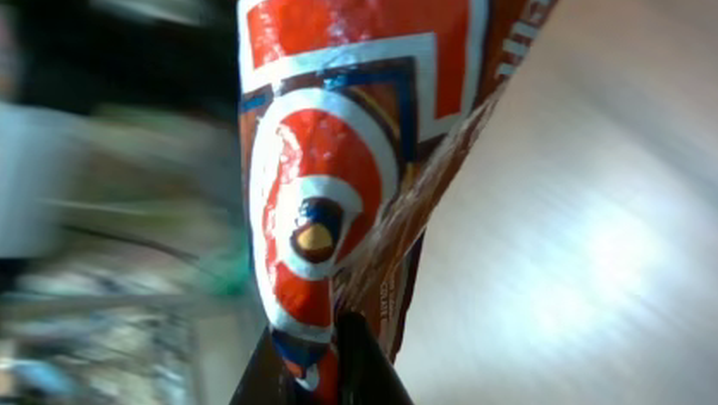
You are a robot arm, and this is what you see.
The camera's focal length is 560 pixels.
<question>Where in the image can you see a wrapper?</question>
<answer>(360, 112)</answer>
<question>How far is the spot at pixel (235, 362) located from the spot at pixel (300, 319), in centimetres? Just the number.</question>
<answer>34.7</answer>
